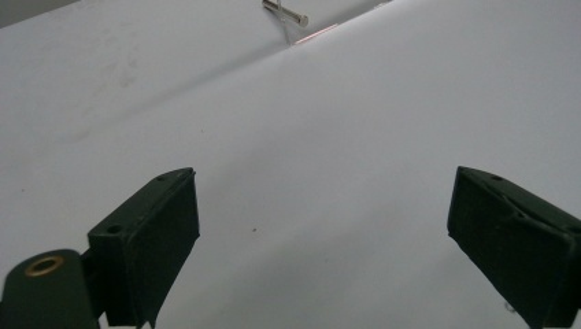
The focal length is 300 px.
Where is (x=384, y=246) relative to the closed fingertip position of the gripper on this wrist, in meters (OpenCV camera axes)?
(0.033, 0.030, 0.022)

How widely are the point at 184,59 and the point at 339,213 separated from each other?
17.8cm

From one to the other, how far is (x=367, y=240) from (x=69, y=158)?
0.19 m

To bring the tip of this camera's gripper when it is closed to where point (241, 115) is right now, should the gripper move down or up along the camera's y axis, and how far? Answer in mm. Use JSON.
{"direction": "up", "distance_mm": 39}

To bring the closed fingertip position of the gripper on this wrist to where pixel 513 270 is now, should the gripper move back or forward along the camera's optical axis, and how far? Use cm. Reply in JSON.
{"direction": "back", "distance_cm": 4.3}

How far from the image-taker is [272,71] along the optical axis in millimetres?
214

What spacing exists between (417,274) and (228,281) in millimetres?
83

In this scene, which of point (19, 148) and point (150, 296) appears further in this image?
point (19, 148)

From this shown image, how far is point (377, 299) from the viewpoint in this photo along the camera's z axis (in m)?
0.12

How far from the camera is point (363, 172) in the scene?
0.16m

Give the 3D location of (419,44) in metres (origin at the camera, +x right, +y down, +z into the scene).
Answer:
(0.092, -0.086, 0.211)

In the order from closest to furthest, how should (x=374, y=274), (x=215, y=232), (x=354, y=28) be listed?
(x=374, y=274) < (x=215, y=232) < (x=354, y=28)

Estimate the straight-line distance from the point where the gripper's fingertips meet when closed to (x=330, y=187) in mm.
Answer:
44

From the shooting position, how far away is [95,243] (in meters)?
0.06

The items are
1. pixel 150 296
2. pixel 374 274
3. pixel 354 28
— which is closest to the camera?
pixel 150 296

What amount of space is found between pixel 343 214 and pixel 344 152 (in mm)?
37

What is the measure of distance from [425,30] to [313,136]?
0.13m

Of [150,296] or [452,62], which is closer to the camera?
[150,296]

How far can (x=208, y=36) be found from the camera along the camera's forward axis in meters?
0.25

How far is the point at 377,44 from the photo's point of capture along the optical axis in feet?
0.71

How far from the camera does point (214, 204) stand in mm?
158

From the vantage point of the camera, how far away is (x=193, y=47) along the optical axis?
0.24 m

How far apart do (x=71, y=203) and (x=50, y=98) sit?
0.376 ft

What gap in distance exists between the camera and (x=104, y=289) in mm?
63

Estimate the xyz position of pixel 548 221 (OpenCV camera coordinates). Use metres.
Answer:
(0.056, 0.012, 0.064)

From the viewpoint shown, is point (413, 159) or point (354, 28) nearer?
point (413, 159)

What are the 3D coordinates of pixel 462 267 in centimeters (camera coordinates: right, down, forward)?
(7.4, 4.4, 12.7)
